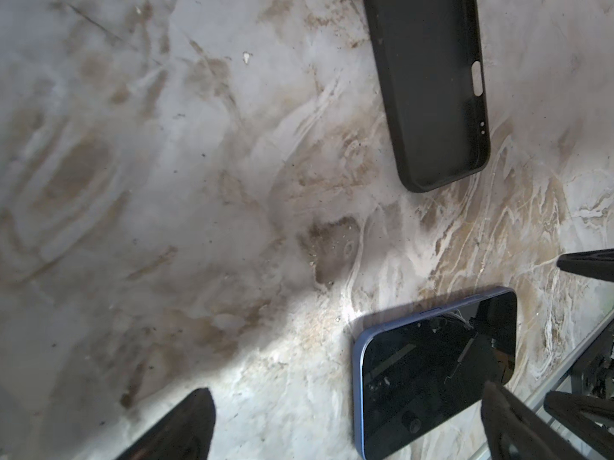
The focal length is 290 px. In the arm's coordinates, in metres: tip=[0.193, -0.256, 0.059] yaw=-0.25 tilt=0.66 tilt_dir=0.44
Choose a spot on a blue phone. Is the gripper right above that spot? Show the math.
Blue phone: pixel (427, 358)
Where the gripper would land: (289, 348)
Error right in the image ≈ 0.083 m
Error up in the image ≈ -0.020 m
Image right, in the arm's axes = (cos(yaw), sin(yaw)) = (cos(-0.25), sin(-0.25)) = (0.969, -0.247)
Image up, in the arm's axes = (-sin(yaw), cos(yaw)) = (0.247, 0.969)
Move = error right × image right + error up × image up = 0.083 × (0.969, -0.247) + (-0.020) × (0.247, 0.969) = (0.075, -0.040) m
Goal = tip + move = (0.193, -0.256) + (0.075, -0.040) = (0.268, -0.296) m
Length of the move = √(0.075² + (-0.040)²) = 0.085 m
Lined up (within 0.02 m)? 0.085 ≥ 0.02, so no
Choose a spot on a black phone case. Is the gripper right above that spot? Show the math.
Black phone case: pixel (421, 5)
Where the gripper would land: (289, 348)
Error right in the image ≈ 0.078 m
Error up in the image ≈ 0.171 m
Image right, in the arm's axes = (cos(yaw), sin(yaw)) = (cos(-0.25), sin(-0.25)) = (0.969, -0.247)
Image up, in the arm's axes = (-sin(yaw), cos(yaw)) = (0.247, 0.969)
Move = error right × image right + error up × image up = 0.078 × (0.969, -0.247) + 0.171 × (0.247, 0.969) = (0.118, 0.146) m
Goal = tip + move = (0.193, -0.256) + (0.118, 0.146) = (0.311, -0.110) m
Length of the move = √(0.118² + 0.146²) = 0.188 m
Lined up (within 0.02 m)? 0.188 ≥ 0.02, so no
